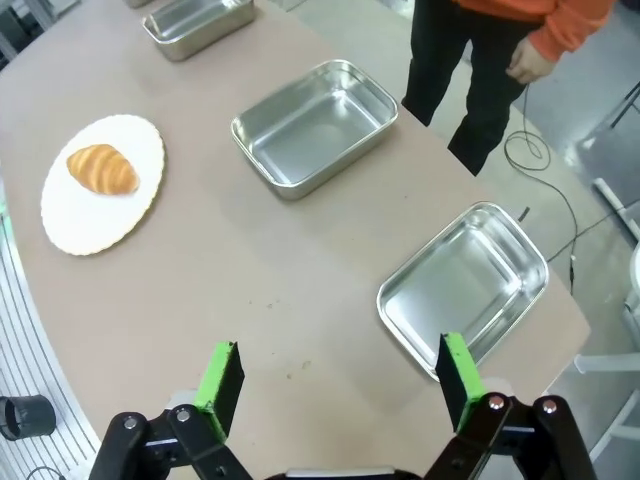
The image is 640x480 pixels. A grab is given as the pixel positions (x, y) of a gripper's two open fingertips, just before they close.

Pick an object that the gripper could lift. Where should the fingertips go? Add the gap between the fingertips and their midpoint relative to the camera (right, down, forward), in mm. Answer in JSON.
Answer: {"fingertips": [[360, 134], [384, 159]], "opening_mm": 46, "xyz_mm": [63, -123, 426]}

